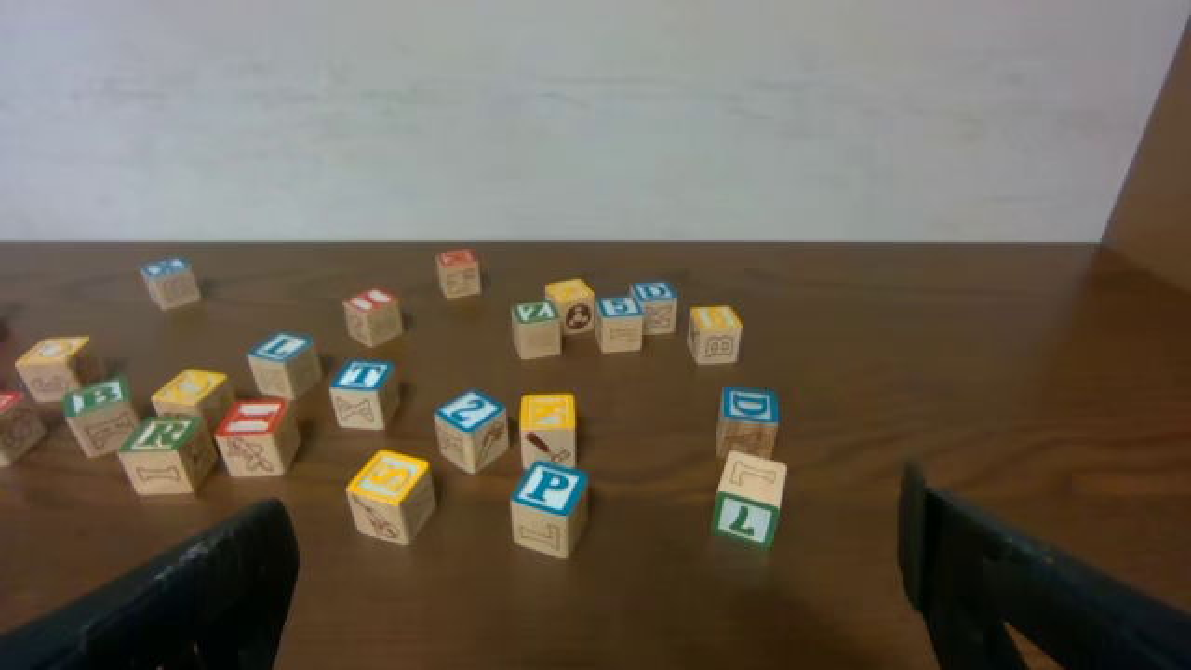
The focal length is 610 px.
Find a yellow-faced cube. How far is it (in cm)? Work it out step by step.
Position in the image: (713, 335)
Edge pixels: (715, 308), (715, 363)
Size in the image = 363 − 308 = 55 px
True size ≈ 4.0 cm
Depth = focal length × true size / size in the image = 610 × 4.0 / 55 = 44.4 cm
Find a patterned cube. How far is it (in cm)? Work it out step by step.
Position in the image: (469, 419)
Edge pixels: (441, 451), (503, 410)
Size in the image = √((503 − 441)² + (451 − 410)²) = 74 px
True size ≈ 4.4 cm
Depth = focal length × true size / size in the image = 610 × 4.4 / 74 = 36.3 cm
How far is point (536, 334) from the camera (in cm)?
43.2
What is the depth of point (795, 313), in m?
0.507
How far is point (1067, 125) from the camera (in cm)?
58.6
